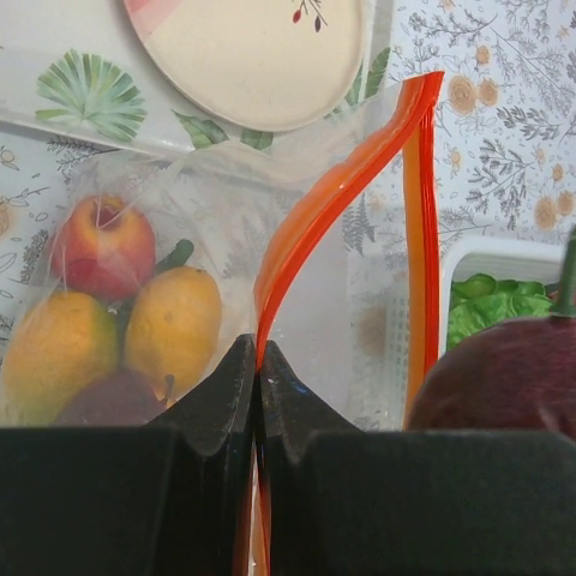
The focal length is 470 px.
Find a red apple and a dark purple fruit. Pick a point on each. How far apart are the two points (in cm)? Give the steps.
Red apple: at (101, 258), depth ≈ 29.1 cm
Dark purple fruit: at (120, 399), depth ≈ 26.7 cm
Gap across the image ≈ 8.4 cm
Depth gap = 29.1 − 26.7 = 2.4 cm
Total distance = √(gap across the image² + depth gap²) = √(8.4² + 2.4²) = 8.7 cm
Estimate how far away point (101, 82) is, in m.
0.326
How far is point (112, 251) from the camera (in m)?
0.294
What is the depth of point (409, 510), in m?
0.029
